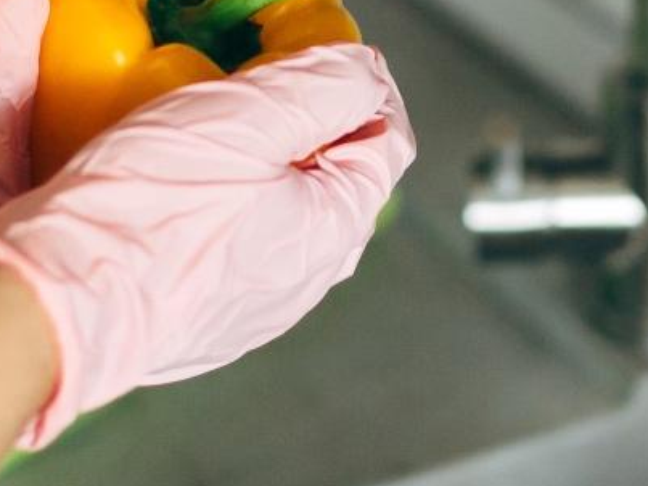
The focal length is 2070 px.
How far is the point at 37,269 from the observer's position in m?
0.59

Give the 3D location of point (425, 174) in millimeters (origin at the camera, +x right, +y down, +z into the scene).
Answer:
(55, -37, 1132)

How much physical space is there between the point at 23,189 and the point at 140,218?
122mm

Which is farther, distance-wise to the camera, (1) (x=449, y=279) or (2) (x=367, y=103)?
(1) (x=449, y=279)

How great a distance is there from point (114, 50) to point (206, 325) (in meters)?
0.10

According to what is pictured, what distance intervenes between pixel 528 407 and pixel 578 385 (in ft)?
0.10

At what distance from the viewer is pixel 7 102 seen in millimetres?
712

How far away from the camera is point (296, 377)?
39.8 inches

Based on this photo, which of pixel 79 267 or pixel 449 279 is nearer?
pixel 79 267

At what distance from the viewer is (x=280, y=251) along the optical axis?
67cm

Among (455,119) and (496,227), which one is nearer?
(496,227)

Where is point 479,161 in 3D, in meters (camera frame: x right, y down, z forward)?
(0.07, -0.04, 0.96)

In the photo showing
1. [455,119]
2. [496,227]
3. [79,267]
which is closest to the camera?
[79,267]

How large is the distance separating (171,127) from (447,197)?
490mm

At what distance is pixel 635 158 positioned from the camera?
939 millimetres

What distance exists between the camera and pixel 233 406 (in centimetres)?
100

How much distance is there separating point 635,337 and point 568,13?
0.29m

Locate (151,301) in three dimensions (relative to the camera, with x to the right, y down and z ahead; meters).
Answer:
(-0.05, 0.02, 0.63)

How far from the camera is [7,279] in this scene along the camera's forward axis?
1.95ft

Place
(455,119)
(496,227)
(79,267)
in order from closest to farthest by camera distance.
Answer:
(79,267)
(496,227)
(455,119)

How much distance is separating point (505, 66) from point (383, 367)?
0.28 m

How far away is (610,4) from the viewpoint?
120 centimetres

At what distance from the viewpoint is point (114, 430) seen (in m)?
0.98
